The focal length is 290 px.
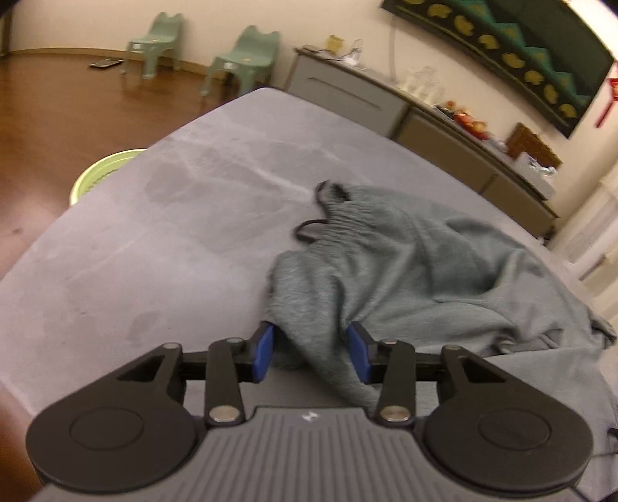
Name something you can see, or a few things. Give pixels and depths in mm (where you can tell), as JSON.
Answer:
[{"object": "green basket", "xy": [97, 174], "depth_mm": 498}, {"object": "dark drawstring", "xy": [309, 230], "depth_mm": 311}, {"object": "pants", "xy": [406, 270]}, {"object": "elastic waistband", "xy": [348, 220]}]

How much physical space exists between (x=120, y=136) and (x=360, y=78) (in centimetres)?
119.6

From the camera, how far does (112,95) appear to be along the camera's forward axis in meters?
1.233

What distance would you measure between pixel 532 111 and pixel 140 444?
215.9 cm

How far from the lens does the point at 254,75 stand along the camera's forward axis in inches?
52.77

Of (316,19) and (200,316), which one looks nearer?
(200,316)

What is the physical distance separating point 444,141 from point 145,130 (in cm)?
149.5

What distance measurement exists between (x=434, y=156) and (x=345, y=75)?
62.6cm

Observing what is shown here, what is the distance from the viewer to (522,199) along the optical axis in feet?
4.350

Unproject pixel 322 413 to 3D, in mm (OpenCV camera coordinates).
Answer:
(3, 35, 61)

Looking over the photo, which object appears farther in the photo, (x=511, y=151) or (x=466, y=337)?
(x=511, y=151)

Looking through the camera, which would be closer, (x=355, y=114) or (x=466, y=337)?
(x=466, y=337)

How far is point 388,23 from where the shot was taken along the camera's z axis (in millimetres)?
1172

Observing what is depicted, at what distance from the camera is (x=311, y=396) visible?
19.9 cm

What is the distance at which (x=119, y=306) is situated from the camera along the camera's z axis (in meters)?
0.189

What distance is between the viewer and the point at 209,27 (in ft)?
4.473

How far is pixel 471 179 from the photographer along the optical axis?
4.495ft

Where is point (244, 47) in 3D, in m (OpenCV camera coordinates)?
(-0.405, -1.331, 1.367)
